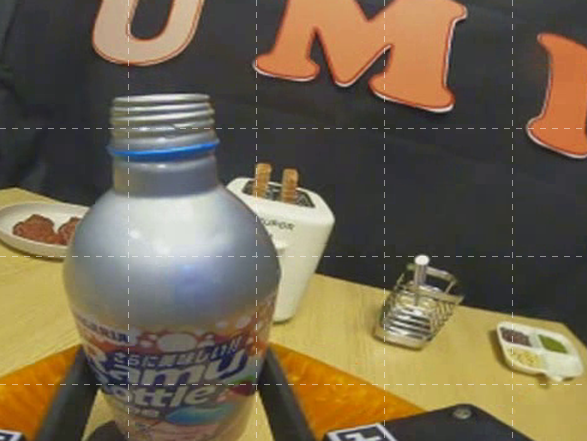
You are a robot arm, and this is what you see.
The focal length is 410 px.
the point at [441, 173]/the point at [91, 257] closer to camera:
The point at [91, 257]
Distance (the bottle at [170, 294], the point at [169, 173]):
3.4 cm
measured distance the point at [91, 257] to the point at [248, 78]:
74.1 cm
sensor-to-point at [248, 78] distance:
75.8 cm
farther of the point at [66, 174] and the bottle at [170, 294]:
The point at [66, 174]
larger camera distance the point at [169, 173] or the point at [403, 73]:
The point at [403, 73]
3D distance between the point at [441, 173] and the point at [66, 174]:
82.5 cm
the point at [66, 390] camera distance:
9.8 cm
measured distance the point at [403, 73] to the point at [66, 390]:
75.8 cm
